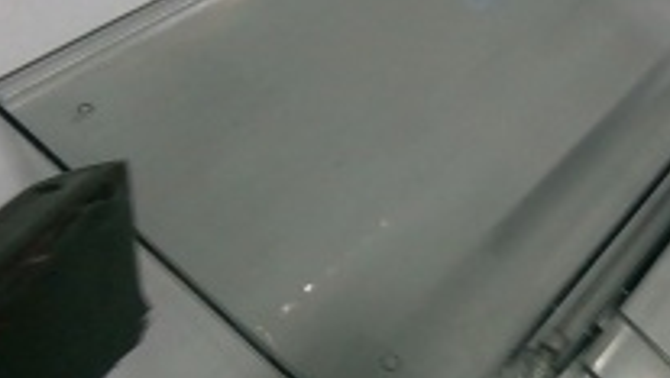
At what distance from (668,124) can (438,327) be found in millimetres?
103

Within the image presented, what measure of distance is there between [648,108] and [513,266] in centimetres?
7.7

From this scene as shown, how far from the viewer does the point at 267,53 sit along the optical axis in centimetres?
18.5

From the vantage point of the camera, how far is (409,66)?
0.634ft

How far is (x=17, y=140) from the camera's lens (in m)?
0.16

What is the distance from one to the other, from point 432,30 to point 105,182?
13.6 cm

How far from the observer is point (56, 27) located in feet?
0.57

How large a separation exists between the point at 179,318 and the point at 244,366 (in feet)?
0.06

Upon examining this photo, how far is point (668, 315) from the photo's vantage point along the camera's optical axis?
17.3 cm

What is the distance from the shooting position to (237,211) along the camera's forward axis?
0.16m

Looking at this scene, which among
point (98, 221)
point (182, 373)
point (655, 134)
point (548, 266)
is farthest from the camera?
point (655, 134)

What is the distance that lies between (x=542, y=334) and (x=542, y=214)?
0.07 meters

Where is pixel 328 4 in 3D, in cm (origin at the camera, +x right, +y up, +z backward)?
(-0.2, 5.2, -19.7)

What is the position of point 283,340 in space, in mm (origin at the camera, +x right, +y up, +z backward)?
(-11, -32, -151)

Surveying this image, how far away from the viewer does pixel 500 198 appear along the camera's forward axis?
0.18 meters

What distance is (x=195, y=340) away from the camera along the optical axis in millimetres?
147

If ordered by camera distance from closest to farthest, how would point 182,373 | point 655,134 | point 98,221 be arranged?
point 98,221
point 182,373
point 655,134

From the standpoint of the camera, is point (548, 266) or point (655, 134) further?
point (655, 134)

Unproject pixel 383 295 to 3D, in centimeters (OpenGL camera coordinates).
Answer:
(1.1, -2.4, -16.0)

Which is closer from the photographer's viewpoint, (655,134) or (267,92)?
(267,92)

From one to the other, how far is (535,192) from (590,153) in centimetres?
2.4

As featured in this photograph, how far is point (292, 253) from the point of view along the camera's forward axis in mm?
160

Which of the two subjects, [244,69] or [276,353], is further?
[244,69]
